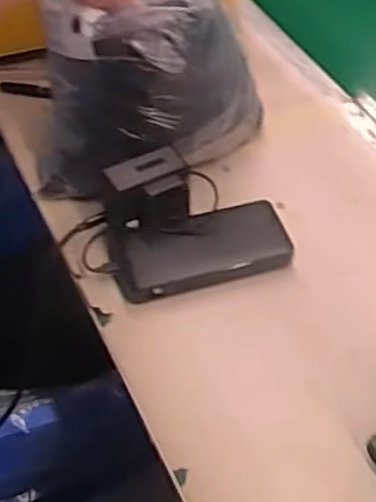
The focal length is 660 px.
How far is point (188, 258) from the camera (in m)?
0.613
